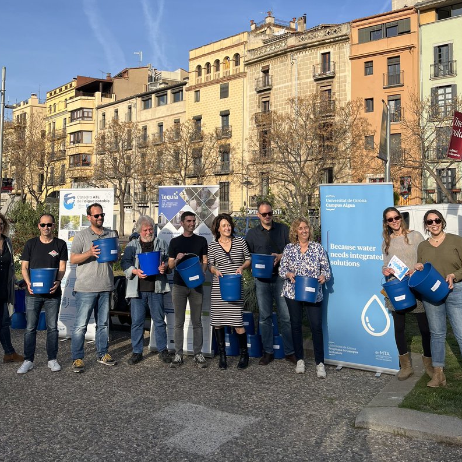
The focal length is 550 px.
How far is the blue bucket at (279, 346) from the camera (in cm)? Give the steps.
Edge pixels: (277, 334), (279, 358)
Physical span ≈ 33.2 cm
Apparent span = √((279 - 277)² + (358 - 334)²) = 24 px
Depth = focal length · physical span / apparent span = 550 · 33.2 / 24 = 760.8 cm
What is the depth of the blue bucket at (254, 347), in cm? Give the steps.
Edge pixels: (254, 334), (255, 357)
Physical span ≈ 32.7 cm
Apparent span = √((255 - 254)² + (357 - 334)²) = 23 px
Depth = focal length · physical span / apparent span = 550 · 32.7 / 23 = 782.0 cm
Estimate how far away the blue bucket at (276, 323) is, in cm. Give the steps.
Edge pixels: (274, 311), (276, 335)
Physical span ≈ 33.3 cm
Apparent span = √((276 - 274)² + (335 - 311)²) = 24 px
Depth = focal length · physical span / apparent span = 550 · 33.3 / 24 = 763.1 cm
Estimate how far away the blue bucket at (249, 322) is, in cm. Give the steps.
Edge pixels: (248, 312), (250, 334)
Physical span ≈ 31.7 cm
Apparent span = √((250 - 248)² + (334 - 312)²) = 22 px
Depth = focal length · physical span / apparent span = 550 · 31.7 / 22 = 792.5 cm
